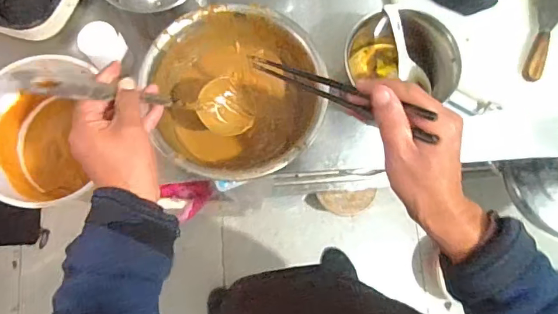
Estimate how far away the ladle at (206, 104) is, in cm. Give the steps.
Edges: (21, 89), (242, 94)
True span ≈ 23.4 cm
Apparent span = √((242 − 21)² + (94 − 89)²) = 221 px
Focal length ≈ 460 px
Depth = focal length × true span / apparent span = 460 × 23.4 / 221 = 48.7 cm
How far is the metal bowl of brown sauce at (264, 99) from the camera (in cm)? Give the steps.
Edges: (138, 74), (326, 74)
True span ≈ 25.4 cm
Apparent span = 326 − 138 = 188 px
Depth = focal length × true span / apparent span = 460 × 25.4 / 188 = 62.1 cm
